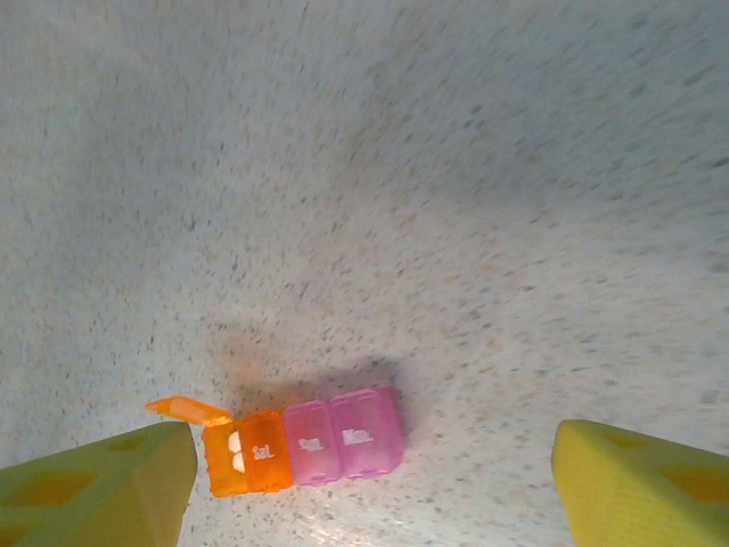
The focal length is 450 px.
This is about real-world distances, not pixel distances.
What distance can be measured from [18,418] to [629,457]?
446 millimetres

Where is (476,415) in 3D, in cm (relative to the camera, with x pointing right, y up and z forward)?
(5.3, -6.6, 21.3)

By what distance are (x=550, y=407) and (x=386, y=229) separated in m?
0.119

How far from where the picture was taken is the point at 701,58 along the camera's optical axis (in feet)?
0.623

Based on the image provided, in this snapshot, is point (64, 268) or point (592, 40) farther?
point (64, 268)

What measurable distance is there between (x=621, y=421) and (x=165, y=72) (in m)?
0.368

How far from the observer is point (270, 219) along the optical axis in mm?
277

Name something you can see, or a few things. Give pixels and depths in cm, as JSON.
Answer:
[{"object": "containers", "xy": [301, 447], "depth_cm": 22.4}]

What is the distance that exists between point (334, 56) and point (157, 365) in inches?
9.16

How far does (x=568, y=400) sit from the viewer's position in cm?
19.7

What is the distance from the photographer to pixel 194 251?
0.301 meters

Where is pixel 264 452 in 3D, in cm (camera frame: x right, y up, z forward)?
(-5.3, -9.2, 23.3)

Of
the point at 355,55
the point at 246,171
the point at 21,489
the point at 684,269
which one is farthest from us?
the point at 246,171

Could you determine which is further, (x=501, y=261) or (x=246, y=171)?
(x=246, y=171)

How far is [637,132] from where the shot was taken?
0.646ft

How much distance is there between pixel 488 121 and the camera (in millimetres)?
226

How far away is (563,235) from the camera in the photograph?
205 mm

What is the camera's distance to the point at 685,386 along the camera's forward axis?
180mm
